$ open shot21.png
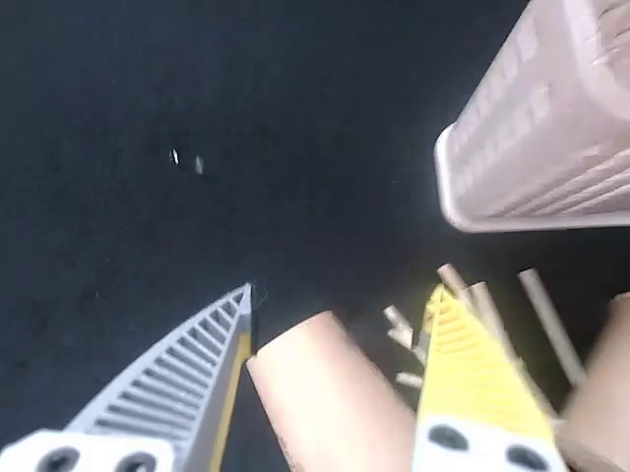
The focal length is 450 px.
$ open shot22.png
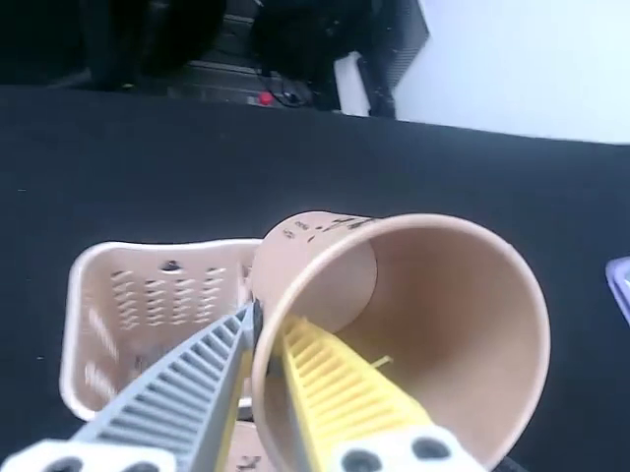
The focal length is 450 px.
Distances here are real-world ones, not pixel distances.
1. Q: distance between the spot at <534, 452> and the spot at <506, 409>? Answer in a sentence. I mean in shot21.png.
The estimated distance from the spot at <506, 409> to the spot at <534, 452> is 12 millimeters.
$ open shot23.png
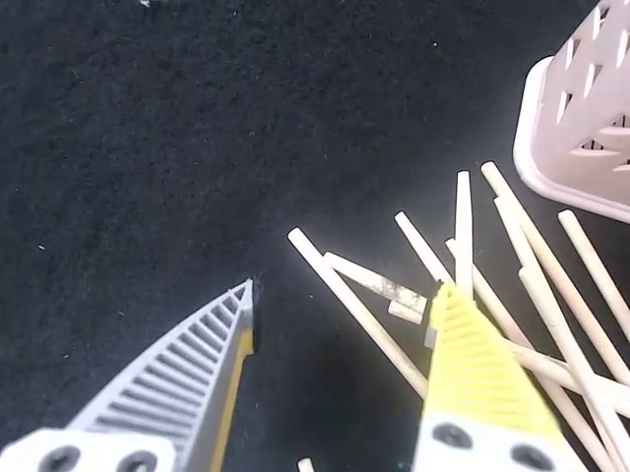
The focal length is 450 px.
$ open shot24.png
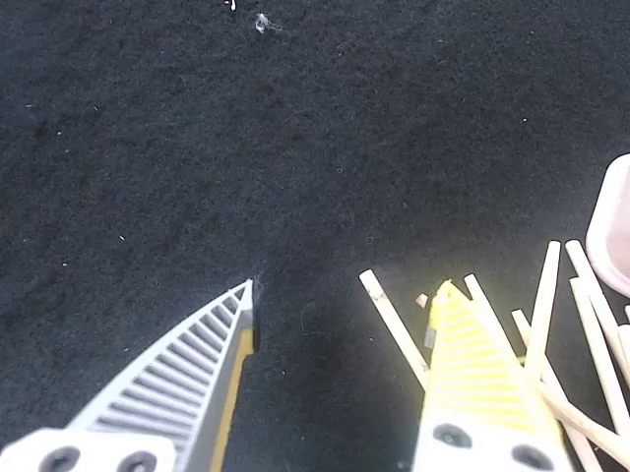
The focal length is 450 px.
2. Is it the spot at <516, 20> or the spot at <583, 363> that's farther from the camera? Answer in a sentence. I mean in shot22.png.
In terms of distance to the camera, between the spot at <516, 20> and the spot at <583, 363> the larger belongs to the spot at <516, 20>.
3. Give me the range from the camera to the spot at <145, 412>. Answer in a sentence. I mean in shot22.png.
The distance from the camera to the spot at <145, 412> comes out to 82 millimeters.
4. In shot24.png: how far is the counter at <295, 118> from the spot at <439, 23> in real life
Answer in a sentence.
The counter at <295, 118> lies at a distance from the spot at <439, 23> of about 98 millimeters.
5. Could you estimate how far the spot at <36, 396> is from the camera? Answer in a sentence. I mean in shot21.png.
Measured from the camera, the spot at <36, 396> is 256 millimeters away.
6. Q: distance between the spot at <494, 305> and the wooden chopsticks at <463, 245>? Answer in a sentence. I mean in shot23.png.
From the spot at <494, 305> to the wooden chopsticks at <463, 245> it is 25 millimeters.
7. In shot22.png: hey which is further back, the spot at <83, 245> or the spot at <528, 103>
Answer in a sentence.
Between the spot at <83, 245> and the spot at <528, 103>, the one lying at greater depth is the spot at <528, 103>.
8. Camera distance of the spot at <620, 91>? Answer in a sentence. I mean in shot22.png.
The camera is separated from the spot at <620, 91> by 674 millimeters.
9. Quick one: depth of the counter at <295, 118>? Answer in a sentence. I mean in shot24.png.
Along the camera's viewing axis, the counter at <295, 118> is 203 millimeters out.
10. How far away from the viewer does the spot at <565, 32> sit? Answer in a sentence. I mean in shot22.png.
The picture puts the spot at <565, 32> at a depth of 726 millimeters.
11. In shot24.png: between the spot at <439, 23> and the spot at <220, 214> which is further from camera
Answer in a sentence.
Of the two, the spot at <439, 23> and the spot at <220, 214>, the farther is the spot at <439, 23>.
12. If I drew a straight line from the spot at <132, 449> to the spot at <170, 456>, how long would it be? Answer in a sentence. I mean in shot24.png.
A straight line from the spot at <132, 449> to the spot at <170, 456> would be 6 millimeters long.
